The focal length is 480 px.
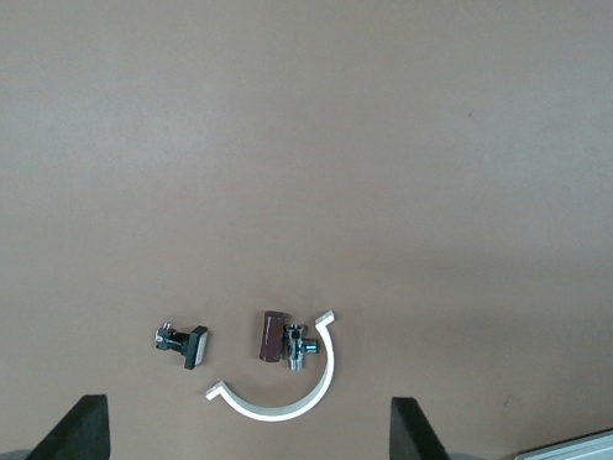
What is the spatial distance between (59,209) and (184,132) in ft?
0.627

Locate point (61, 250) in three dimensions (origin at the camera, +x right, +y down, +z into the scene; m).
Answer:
(-0.321, 0.027, 0.607)

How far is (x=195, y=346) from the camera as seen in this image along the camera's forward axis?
0.600 m

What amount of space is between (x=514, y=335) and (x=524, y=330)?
1.4cm

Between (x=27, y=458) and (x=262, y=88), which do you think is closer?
(x=27, y=458)

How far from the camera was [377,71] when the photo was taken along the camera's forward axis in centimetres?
60.3

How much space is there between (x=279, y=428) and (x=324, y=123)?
1.345 feet

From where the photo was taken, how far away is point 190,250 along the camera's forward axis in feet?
2.017

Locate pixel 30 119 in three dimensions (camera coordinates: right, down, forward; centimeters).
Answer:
(-35.1, -14.1, 58.9)

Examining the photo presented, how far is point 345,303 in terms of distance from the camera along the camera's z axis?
63.0cm

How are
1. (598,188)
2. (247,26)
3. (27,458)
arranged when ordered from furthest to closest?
1. (598,188)
2. (247,26)
3. (27,458)

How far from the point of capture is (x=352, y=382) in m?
0.641

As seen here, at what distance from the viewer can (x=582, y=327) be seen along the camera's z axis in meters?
0.648

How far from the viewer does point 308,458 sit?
25.57 inches

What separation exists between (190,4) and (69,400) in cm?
54.2

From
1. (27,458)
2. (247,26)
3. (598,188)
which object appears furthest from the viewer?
(598,188)

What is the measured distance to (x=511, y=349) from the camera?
2.120 ft

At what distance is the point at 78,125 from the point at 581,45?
63.4cm

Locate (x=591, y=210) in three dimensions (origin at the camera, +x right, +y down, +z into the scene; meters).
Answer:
(0.365, -0.024, 0.632)

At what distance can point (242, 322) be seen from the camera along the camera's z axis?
2.057 feet

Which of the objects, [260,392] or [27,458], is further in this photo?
[260,392]

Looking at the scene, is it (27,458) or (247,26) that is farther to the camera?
(247,26)

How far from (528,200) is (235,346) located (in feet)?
1.391
